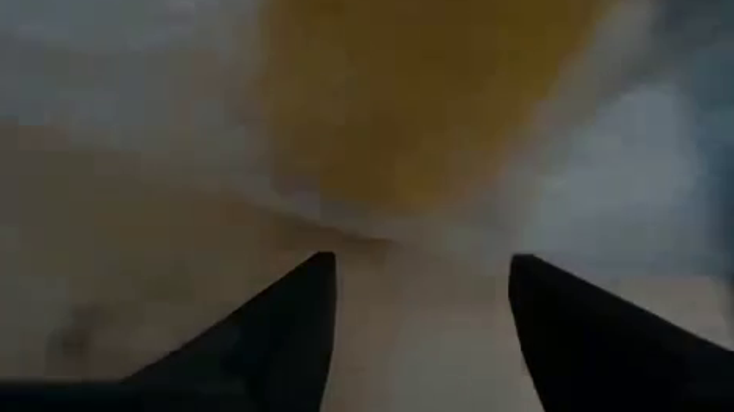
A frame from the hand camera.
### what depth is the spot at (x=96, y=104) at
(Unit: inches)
approx. 5.3 inches

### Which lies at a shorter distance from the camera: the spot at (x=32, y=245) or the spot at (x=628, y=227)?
the spot at (x=32, y=245)

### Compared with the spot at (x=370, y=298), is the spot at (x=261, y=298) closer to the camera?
yes

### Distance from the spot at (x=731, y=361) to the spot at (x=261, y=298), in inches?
approx. 2.6 inches

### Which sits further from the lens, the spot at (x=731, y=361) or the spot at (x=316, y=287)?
the spot at (x=316, y=287)

